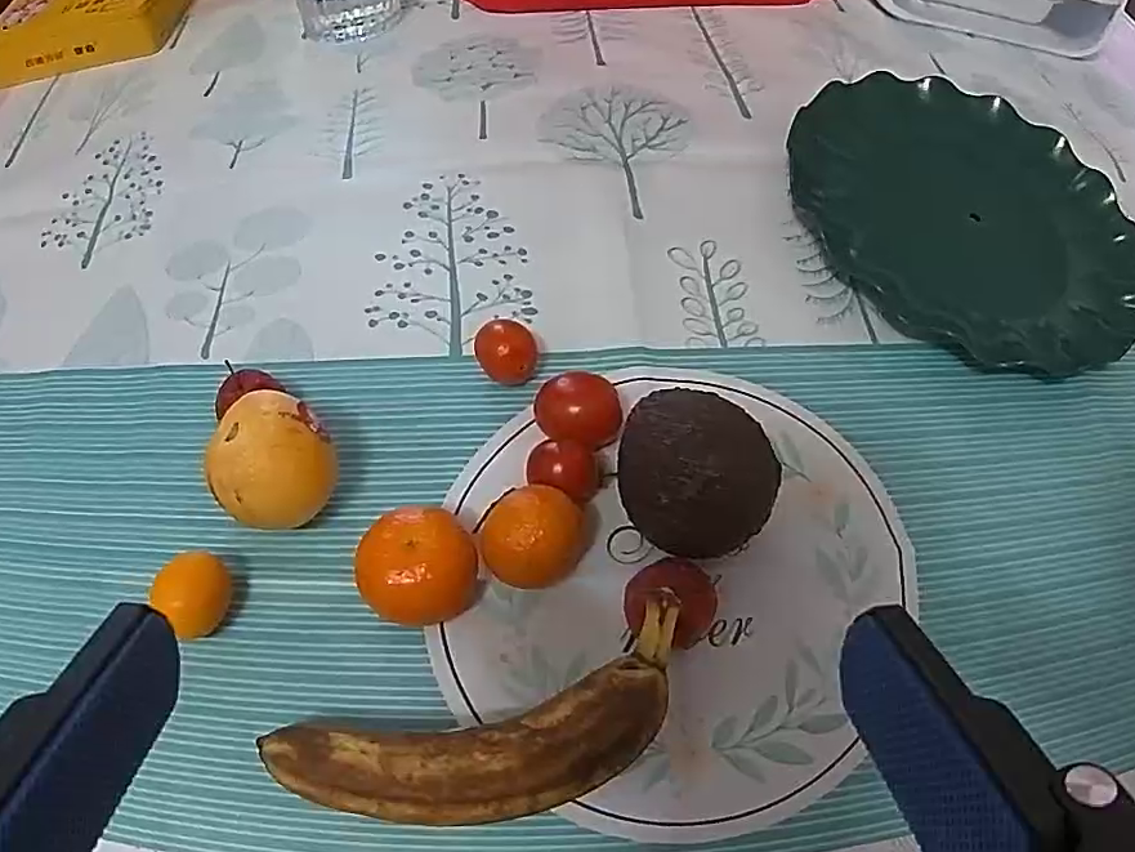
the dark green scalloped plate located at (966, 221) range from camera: 39.8 centimeters
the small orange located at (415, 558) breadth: 4.5 centimeters
